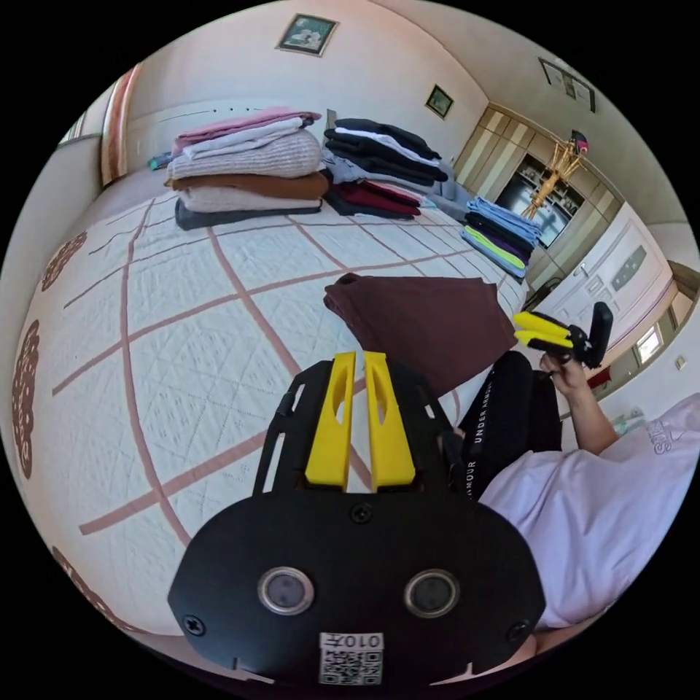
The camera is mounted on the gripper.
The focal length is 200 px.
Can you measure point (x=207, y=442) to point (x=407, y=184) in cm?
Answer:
Somewhere around 84.8 cm.
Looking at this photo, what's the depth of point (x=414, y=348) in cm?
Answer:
I'd say 32.8 cm.
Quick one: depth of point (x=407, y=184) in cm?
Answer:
Roughly 53.7 cm.
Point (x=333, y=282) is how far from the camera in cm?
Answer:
It's roughly 36.4 cm from the lens.
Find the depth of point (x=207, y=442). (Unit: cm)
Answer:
It's about 17.1 cm away.
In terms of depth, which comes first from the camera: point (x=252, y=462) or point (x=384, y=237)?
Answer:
Looks like point (x=252, y=462).
